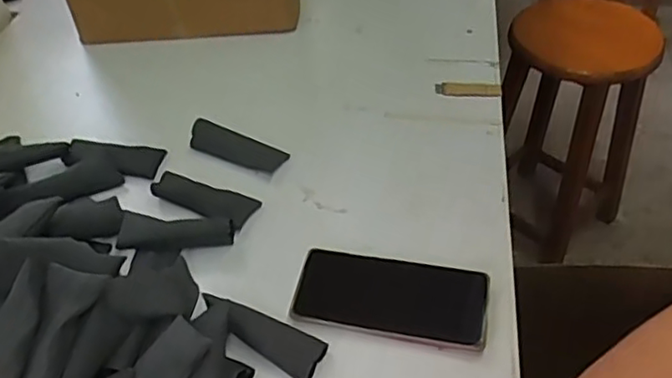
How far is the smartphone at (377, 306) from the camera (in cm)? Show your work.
Edge pixels: (296, 286), (486, 314)
Physical span across the view ≈ 16.4 cm
Span in the image = √((486 - 296)² + (314 - 286)²) = 192 px
Focal length ≈ 620 px
Depth = focal length · physical span / span in the image = 620 · 16.4 / 192 = 53.0 cm
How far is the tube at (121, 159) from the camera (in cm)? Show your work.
Edge pixels: (68, 149), (160, 164)
Physical span across the view ≈ 10.0 cm
Span in the image = √((160 - 68)² + (164 - 149)²) = 93 px
Depth = focal length · physical span / span in the image = 620 · 10.0 / 93 = 66.7 cm
